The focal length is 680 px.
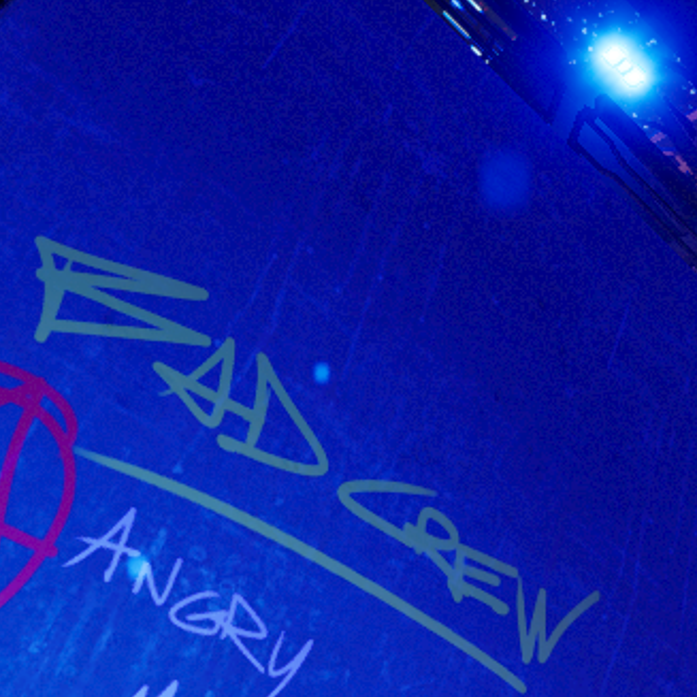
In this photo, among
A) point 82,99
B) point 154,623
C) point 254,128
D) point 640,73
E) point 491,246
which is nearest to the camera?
point 154,623

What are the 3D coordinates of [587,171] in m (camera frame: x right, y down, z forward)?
(1.88, -1.37, 6.26)

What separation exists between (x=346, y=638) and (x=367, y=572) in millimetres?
409

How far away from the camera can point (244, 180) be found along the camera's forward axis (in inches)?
169

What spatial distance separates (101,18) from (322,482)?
116 inches

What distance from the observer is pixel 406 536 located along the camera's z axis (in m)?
4.20

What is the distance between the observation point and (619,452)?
5.52 m

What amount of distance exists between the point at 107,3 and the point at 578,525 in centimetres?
455

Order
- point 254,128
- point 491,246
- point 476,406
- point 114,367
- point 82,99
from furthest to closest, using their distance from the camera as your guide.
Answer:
1. point 491,246
2. point 476,406
3. point 254,128
4. point 82,99
5. point 114,367

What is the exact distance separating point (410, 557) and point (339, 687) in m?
0.91

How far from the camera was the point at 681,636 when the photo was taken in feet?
17.5

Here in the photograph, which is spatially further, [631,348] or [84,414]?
[631,348]

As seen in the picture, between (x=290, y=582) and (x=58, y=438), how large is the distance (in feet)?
4.92

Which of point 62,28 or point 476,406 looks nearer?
point 62,28

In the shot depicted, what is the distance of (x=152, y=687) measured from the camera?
307 centimetres

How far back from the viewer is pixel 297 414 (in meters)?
4.02

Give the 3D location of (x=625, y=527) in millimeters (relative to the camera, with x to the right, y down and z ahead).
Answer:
(2035, 1378, 5335)

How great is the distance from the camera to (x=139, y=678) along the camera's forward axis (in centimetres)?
305

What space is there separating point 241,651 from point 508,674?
1910 mm

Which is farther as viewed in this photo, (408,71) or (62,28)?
(408,71)

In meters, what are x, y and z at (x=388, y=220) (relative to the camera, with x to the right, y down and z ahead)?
(0.23, -0.82, 4.87)

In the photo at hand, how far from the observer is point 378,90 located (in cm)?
516

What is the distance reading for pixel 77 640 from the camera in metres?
2.95
